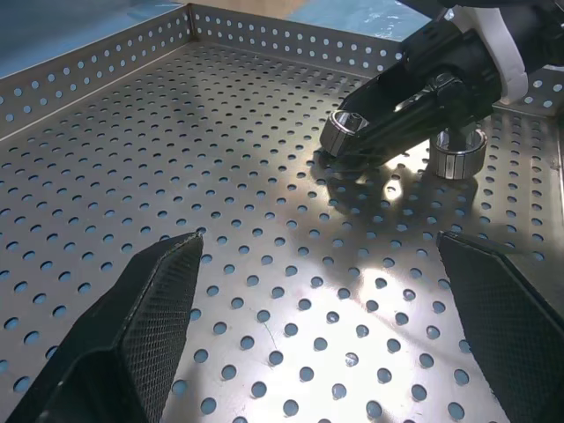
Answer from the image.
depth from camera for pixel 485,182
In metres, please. 0.237 metres
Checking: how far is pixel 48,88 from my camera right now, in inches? 11.3 inches
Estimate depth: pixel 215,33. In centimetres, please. 39.2 centimetres
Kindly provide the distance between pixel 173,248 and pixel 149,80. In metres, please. 0.311 metres
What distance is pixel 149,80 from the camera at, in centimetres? 34.1 centimetres
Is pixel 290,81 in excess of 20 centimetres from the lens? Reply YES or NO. YES
